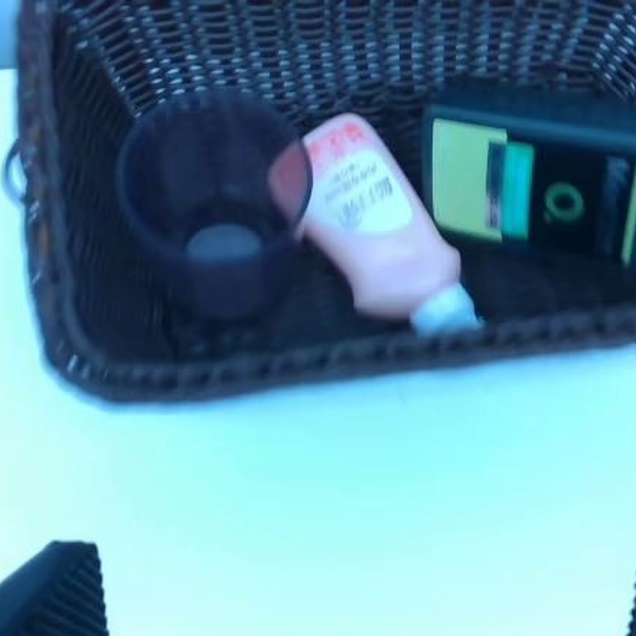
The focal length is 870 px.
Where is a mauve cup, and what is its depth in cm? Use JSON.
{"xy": [206, 217], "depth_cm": 40.5}
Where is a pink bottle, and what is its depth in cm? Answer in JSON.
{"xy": [375, 232], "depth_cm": 36.9}
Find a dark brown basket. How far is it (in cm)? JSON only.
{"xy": [354, 354], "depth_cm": 30.7}
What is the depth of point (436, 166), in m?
0.39
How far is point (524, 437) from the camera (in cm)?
38.4
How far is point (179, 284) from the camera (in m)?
0.37
